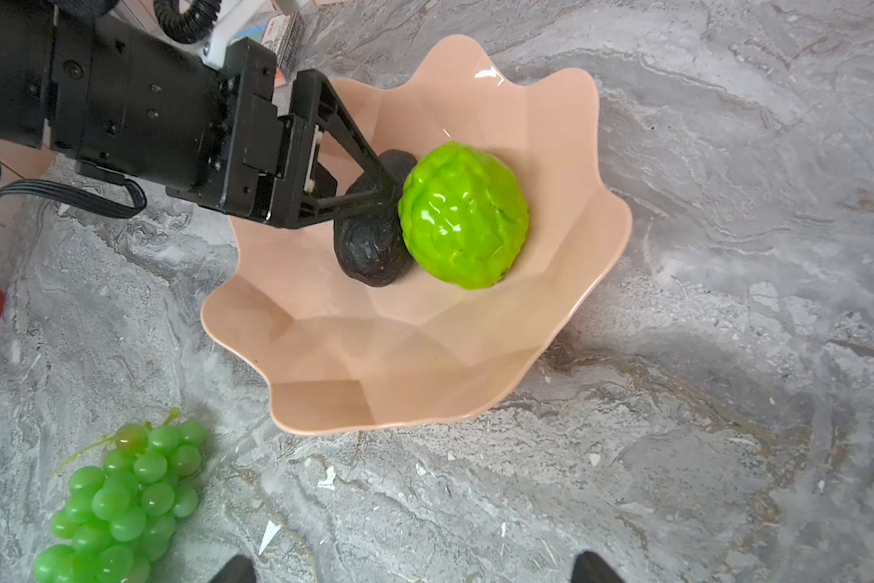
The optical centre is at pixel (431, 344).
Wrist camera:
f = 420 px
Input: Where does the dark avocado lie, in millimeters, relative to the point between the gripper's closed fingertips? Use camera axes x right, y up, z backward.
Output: (-29, 106, -167)
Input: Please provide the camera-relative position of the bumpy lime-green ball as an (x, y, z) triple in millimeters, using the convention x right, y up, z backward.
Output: (28, 63, -230)
